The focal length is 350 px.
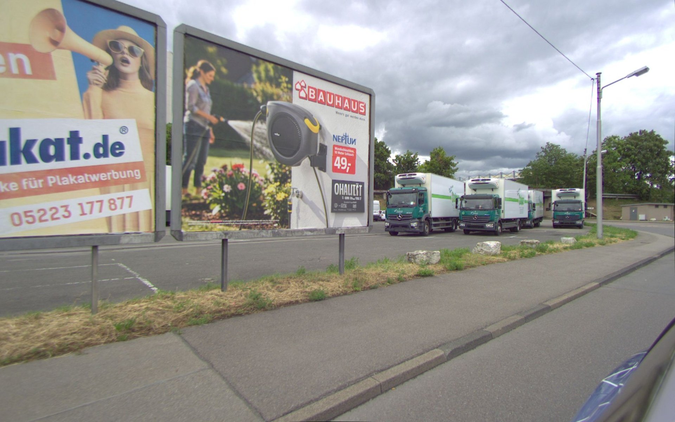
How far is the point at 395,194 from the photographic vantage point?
2335 cm

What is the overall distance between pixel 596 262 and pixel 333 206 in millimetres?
8303

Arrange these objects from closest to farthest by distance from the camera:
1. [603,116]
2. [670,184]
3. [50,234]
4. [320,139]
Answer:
[50,234] < [320,139] < [603,116] < [670,184]

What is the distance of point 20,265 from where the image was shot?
8496mm

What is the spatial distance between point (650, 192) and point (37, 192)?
9624 centimetres

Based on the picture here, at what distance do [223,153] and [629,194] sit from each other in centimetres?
9272

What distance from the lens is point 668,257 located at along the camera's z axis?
12.7 metres

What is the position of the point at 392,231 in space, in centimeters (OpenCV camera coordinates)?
(394, 155, 2305)

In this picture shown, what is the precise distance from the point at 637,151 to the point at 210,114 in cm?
9251

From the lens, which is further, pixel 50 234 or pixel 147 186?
pixel 147 186

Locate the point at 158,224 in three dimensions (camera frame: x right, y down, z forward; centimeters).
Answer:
(-221, 21, 443)

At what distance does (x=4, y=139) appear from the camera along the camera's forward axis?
3520 mm

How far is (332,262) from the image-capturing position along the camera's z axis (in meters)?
9.23

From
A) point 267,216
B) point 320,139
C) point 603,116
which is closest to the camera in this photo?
point 267,216

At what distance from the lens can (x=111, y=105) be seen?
413 centimetres

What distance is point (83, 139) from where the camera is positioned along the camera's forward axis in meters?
3.96

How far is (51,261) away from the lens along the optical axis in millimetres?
9412

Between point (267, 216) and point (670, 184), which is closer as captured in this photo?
point (267, 216)

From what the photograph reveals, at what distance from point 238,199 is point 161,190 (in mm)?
1065

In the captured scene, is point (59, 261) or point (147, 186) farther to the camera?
point (59, 261)

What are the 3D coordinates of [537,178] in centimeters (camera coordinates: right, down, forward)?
(4649, -625, 7918)

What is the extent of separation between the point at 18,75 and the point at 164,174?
1.65m

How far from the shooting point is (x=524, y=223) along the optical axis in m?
28.8
